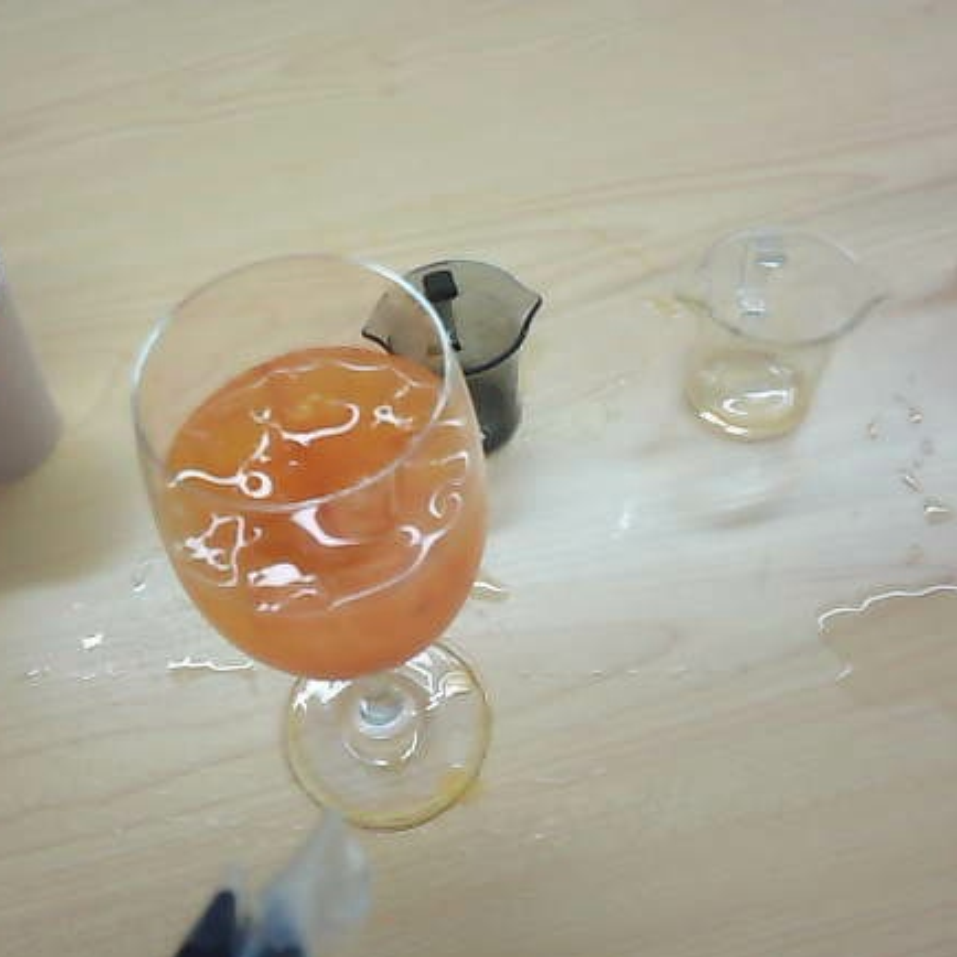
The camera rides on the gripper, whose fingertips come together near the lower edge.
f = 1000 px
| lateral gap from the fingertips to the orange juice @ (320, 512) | Right 0.4 centimetres. |
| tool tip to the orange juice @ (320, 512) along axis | 10.9 centimetres. |
